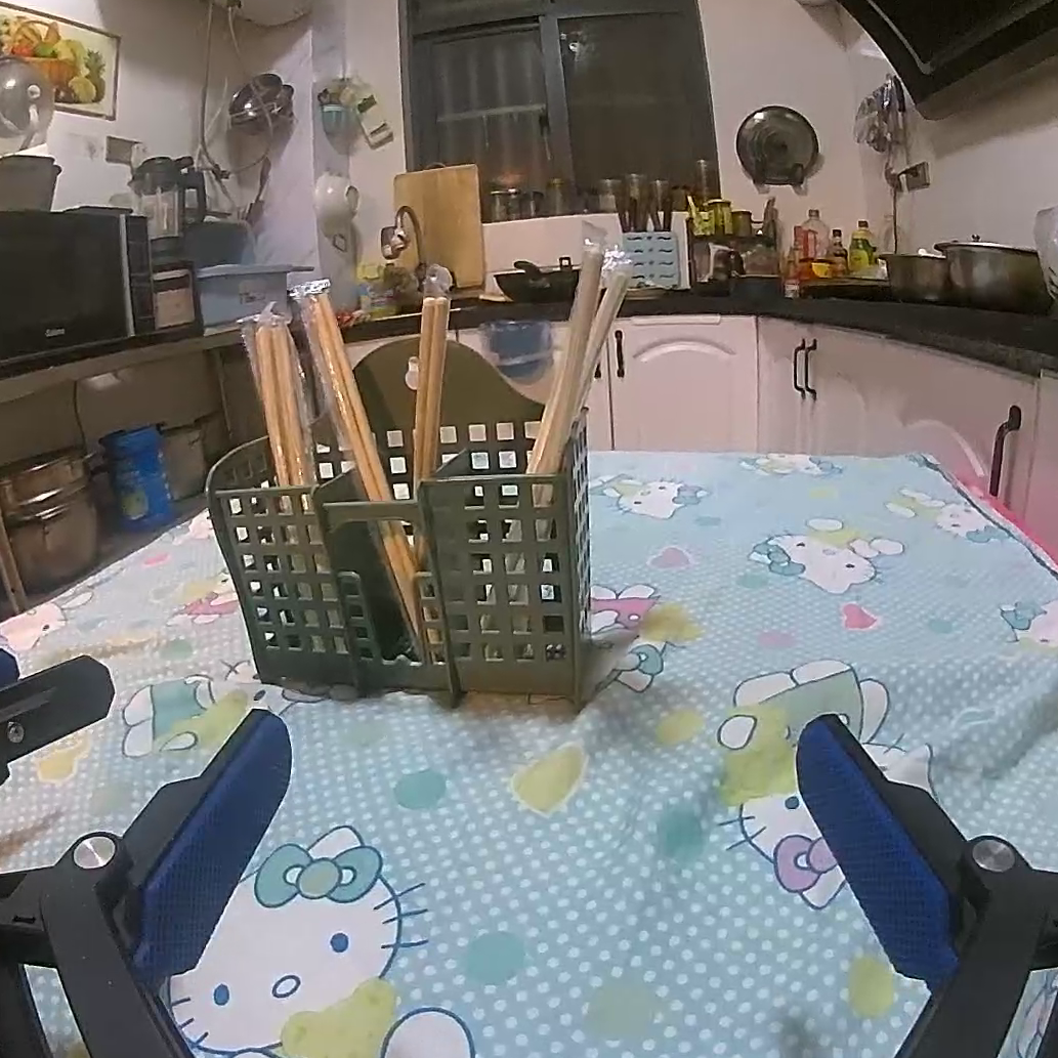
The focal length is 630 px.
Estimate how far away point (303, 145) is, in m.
1.703
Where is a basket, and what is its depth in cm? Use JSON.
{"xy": [500, 533], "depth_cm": 25.8}
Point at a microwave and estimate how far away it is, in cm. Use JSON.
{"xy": [56, 306], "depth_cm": 77.6}
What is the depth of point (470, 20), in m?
1.845
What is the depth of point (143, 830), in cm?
6.8
